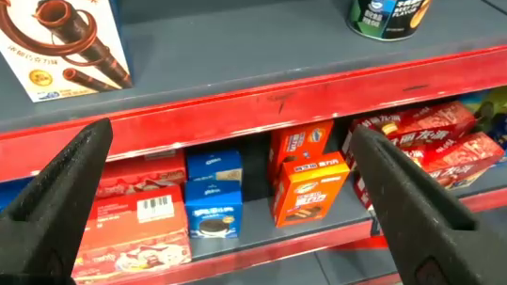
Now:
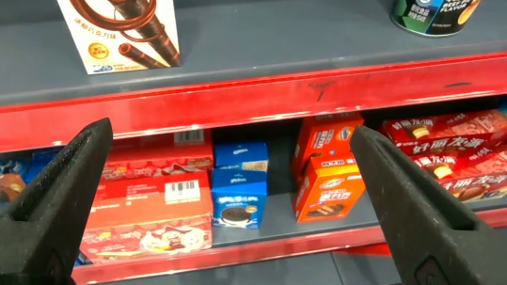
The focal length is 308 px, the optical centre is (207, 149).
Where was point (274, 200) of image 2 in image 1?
[252, 206]
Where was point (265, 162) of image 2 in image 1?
[239, 170]
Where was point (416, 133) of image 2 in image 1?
[385, 129]
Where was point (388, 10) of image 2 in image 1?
[343, 16]
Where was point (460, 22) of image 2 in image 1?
[412, 25]
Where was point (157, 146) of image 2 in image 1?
[127, 162]
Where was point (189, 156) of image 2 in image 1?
[161, 170]
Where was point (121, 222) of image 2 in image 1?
[93, 246]
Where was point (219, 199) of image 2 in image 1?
[195, 212]
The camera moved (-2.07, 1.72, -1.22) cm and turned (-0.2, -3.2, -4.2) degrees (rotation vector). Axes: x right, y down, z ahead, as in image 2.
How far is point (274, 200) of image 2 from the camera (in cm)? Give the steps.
Match in image 1: (252, 206)
Lens distortion: small
Corrected for the turn = (252, 206) rotated by (0.2, 3.2, 4.2) degrees = (265, 209)
Shift in x = 265 - 274 = -9 px, too small to triangulate
Estimated depth ≈ 65.0 cm
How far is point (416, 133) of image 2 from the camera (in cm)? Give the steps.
Match in image 1: (385, 129)
Lens distortion: small
Corrected for the turn = (385, 129) rotated by (0.2, 3.2, 4.2) degrees = (410, 141)
Shift in y = 141 - 133 = 8 px, too small to triangulate
Estimated depth ≈ 58.7 cm
